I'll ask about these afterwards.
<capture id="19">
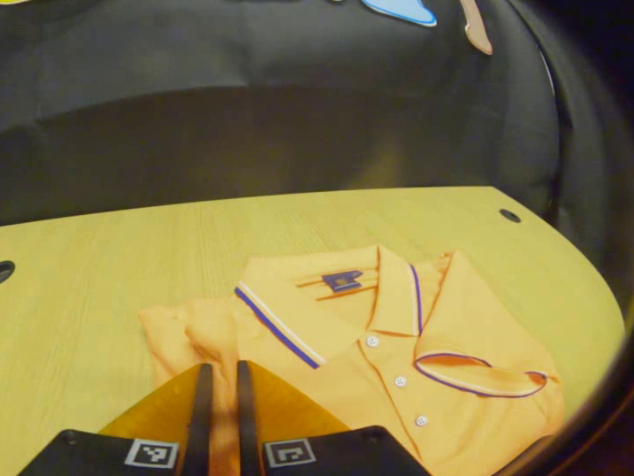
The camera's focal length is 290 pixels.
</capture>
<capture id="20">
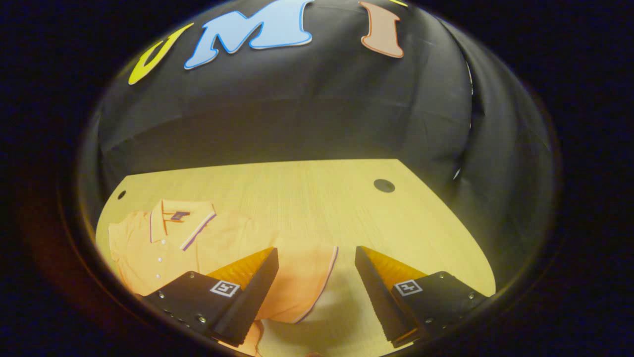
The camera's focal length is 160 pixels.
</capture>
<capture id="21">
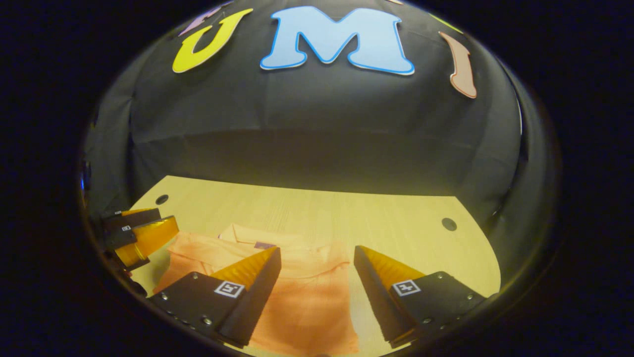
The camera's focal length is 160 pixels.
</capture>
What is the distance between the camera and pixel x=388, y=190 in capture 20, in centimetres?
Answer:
I'd say 33.6 centimetres.
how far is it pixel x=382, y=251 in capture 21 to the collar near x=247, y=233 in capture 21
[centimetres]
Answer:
My estimate is 25.4 centimetres.
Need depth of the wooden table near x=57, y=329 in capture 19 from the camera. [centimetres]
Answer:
Looks like 14.9 centimetres.
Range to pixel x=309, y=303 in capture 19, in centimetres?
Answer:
Roughly 21.7 centimetres.
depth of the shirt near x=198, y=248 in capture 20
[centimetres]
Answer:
The shirt near x=198, y=248 in capture 20 sits about 17.0 centimetres away.
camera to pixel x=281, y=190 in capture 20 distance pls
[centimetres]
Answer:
Close to 31.6 centimetres.
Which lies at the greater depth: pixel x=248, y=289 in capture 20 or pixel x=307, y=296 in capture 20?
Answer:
Pixel x=307, y=296 in capture 20 is further.
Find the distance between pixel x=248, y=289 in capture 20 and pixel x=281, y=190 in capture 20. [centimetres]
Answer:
I'd say 25.7 centimetres.
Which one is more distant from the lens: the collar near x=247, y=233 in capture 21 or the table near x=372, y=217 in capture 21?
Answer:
The table is deeper.
